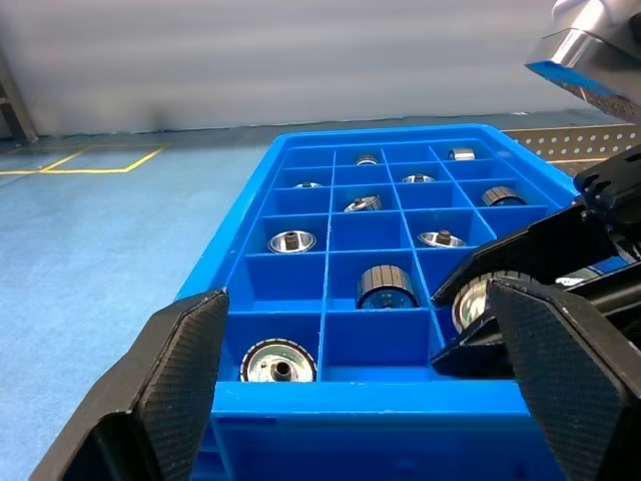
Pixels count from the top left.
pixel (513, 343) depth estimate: 9.4 cm
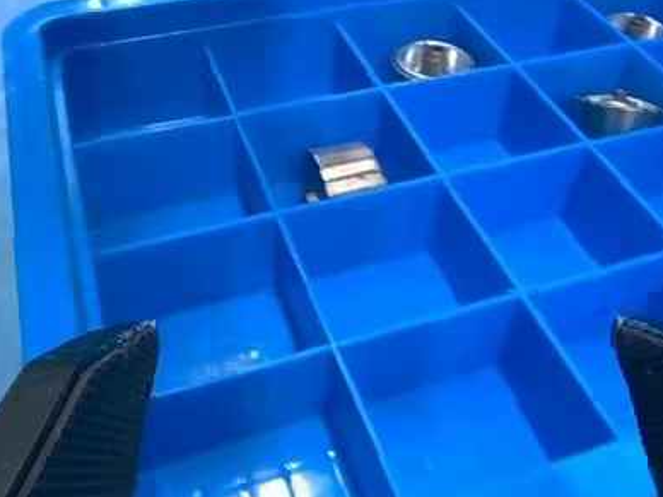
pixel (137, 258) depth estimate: 18.7 cm
